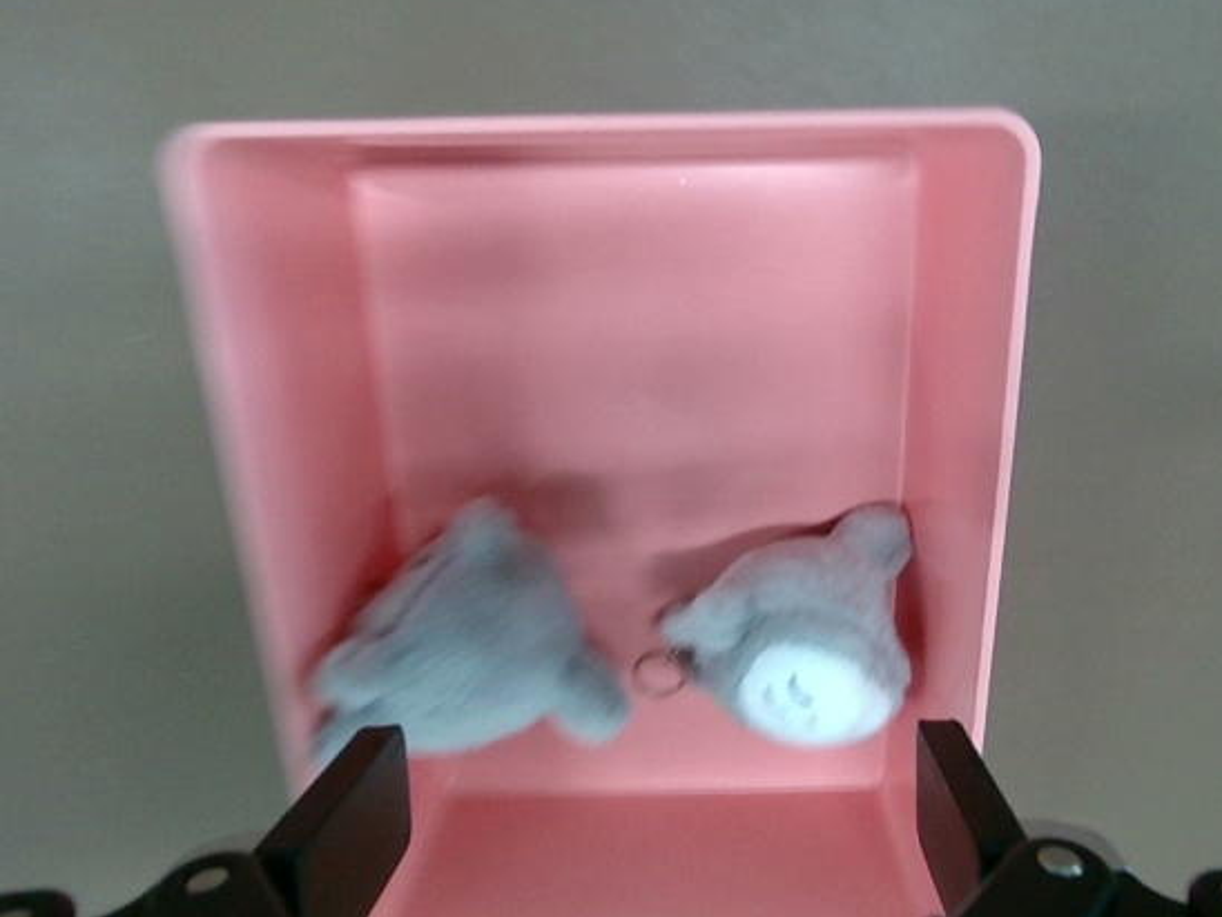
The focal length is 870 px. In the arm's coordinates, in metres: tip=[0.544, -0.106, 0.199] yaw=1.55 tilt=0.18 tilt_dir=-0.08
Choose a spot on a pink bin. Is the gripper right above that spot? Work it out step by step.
Pink bin: pixel (692, 335)
Going straight down, the gripper lands at: (692, 420)
Gap right in the image ≈ 0.000 m
Gap up in the image ≈ 0.036 m
Image right, in the arm's axes = (cos(yaw), sin(yaw)) = (cos(1.55), sin(1.55)) = (0.021, 1.000)
Image up, in the arm's axes = (-sin(yaw), cos(yaw)) = (-1.000, 0.021)
Move = gap right × image right + gap up × image up = 0.000 × (0.021, 1.000) + 0.036 × (-1.000, 0.021) = (-0.036, 0.001) m
New position = tip + move = (0.544, -0.106) + (-0.036, 0.001) = (0.508, -0.105) m
Length of the move = √((-0.036)² + 0.001²) = 0.036 m
Lined up (within 0.02 m)? 0.036 ≥ 0.02, so no
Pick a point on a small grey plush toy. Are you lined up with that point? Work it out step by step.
Small grey plush toy: pixel (469, 648)
Going straight down, the gripper lands at: (692, 420)
Gap right in the image ≈ -0.082 m
Gap up in the image ≈ -0.068 m
Image right, in the arm's axes = (cos(yaw), sin(yaw)) = (cos(1.55), sin(1.55)) = (0.021, 1.000)
Image up, in the arm's axes = (-sin(yaw), cos(yaw)) = (-1.000, 0.021)
Move = gap right × image right + gap up × image up = -0.082 × (0.021, 1.000) + (-0.068) × (-1.000, 0.021) = (0.066, -0.083) m
New position = tip + move = (0.544, -0.106) + (0.066, -0.083) = (0.610, -0.189) m
Length of the move = √(0.066² + (-0.083)²) = 0.106 m
Lined up (within 0.02 m)? 0.106 ≥ 0.02, so no
